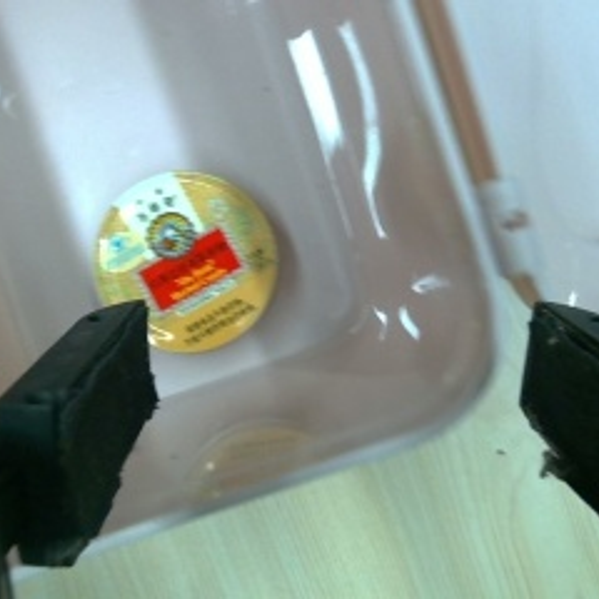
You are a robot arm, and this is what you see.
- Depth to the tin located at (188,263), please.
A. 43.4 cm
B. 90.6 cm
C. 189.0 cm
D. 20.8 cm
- D
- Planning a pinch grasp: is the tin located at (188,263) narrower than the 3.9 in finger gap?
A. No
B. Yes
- B
